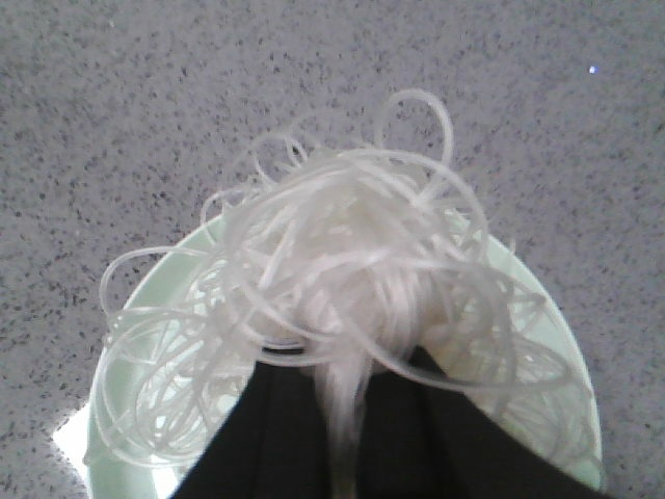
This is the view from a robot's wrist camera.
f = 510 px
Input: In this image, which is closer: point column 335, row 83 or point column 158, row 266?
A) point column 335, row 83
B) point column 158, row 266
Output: B) point column 158, row 266
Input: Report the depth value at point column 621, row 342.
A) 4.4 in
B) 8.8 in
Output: B) 8.8 in
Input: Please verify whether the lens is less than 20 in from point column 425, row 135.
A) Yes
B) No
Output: A) Yes
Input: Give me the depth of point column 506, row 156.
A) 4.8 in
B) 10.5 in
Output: B) 10.5 in
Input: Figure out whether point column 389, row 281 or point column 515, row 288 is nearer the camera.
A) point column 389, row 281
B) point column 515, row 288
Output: A) point column 389, row 281
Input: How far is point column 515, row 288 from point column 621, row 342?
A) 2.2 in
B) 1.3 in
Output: A) 2.2 in
